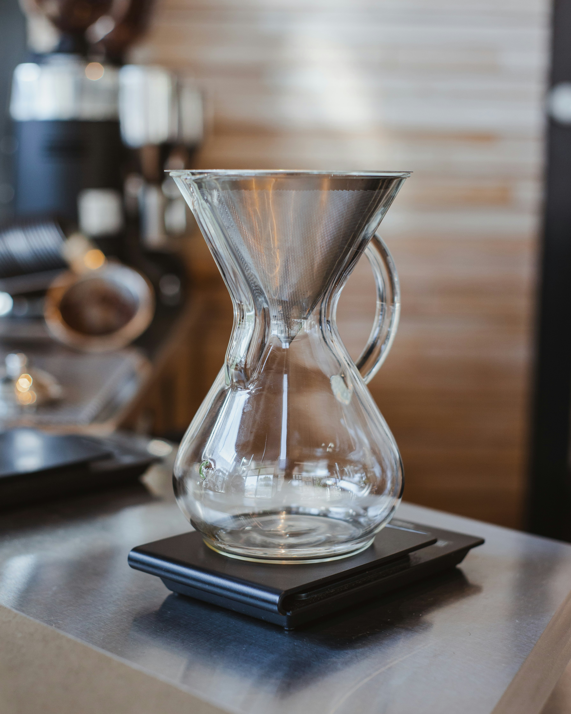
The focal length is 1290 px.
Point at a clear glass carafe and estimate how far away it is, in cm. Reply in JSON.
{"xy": [290, 367], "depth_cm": 72.4}
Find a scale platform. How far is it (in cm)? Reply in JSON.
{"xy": [303, 579], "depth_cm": 67.9}
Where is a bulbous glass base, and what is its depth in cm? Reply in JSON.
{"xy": [290, 537], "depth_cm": 72.0}
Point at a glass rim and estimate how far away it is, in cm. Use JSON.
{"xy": [285, 173], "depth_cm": 68.0}
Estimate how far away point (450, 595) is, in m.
0.736
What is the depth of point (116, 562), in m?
0.789
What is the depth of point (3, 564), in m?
0.781
